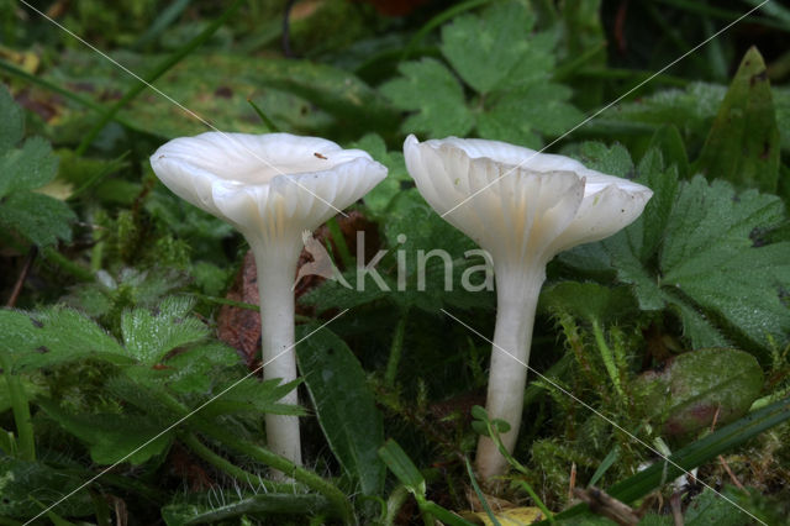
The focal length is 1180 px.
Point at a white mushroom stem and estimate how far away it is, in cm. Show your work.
Position in the image: (278, 342)
Opposite edges: (273, 248), (280, 475)
Apparent size = √((280 - 273)² + (475 - 248)²) = 227 px
Actual size ≈ 3.4 cm
Distance from the camera = focal length × actual size / apparent size = 1180 × 3.4 / 227 = 17.7 cm
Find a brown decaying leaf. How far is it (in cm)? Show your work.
Position in the image: (247, 288)
Opposite edges: (219, 337), (368, 220)
Apparent size = √((368 - 219)² + (337 - 220)²) = 189 px
Actual size ≈ 3.3 cm
Distance from the camera = focal length × actual size / apparent size = 1180 × 3.3 / 189 = 20.6 cm
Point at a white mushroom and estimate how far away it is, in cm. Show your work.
Position in the image: (517, 240)
Opposite edges: (498, 474), (517, 148)
Apparent size = √((517 - 498)² + (474 - 148)²) = 327 px
Actual size ≈ 4.8 cm
Distance from the camera = focal length × actual size / apparent size = 1180 × 4.8 / 327 = 17.3 cm
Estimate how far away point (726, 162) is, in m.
0.23
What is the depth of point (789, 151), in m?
0.23
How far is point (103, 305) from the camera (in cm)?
20.1
